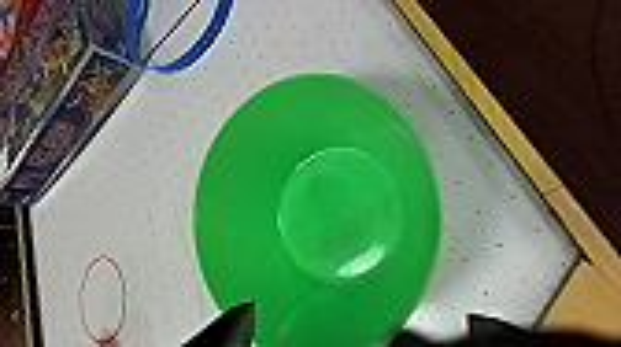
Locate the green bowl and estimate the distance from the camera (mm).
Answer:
(319, 208), 296 mm

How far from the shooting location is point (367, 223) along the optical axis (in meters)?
0.273

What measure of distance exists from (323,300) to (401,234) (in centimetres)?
8.3

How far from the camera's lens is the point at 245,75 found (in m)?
0.369

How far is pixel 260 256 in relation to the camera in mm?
294

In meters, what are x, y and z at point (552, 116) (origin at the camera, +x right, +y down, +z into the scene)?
(0.608, -0.144, 0.835)

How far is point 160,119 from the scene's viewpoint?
1.488ft

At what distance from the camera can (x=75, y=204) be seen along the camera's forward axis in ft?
1.861

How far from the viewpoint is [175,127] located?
1.416 ft

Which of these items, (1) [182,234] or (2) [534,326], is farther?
(1) [182,234]

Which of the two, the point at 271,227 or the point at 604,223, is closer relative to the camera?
the point at 271,227

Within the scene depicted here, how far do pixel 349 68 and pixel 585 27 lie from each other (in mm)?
867

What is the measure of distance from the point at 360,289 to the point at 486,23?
0.963 meters

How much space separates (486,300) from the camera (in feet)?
0.745

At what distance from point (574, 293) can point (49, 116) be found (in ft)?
2.082

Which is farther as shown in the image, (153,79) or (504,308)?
(153,79)

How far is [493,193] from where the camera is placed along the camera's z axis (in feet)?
0.762

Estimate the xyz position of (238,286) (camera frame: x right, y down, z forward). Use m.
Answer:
(-0.058, 0.092, 0.272)
